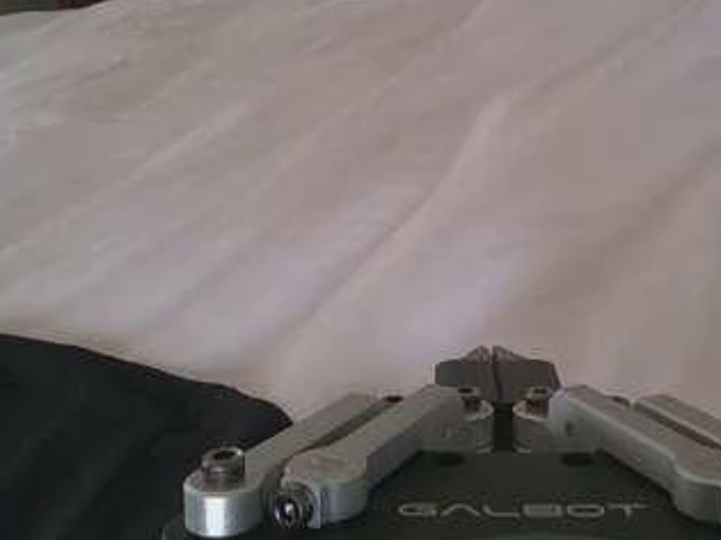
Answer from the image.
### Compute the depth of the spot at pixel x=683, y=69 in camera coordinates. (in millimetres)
It's about 492 mm away.

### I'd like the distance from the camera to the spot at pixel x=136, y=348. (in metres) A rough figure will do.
I'd estimate 0.39 m.

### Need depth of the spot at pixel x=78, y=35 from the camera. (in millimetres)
It's about 1117 mm away.

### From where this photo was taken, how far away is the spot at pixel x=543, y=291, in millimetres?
The spot at pixel x=543, y=291 sits about 341 mm away.

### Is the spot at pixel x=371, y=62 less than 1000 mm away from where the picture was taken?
Yes

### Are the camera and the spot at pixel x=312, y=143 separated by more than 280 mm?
Yes

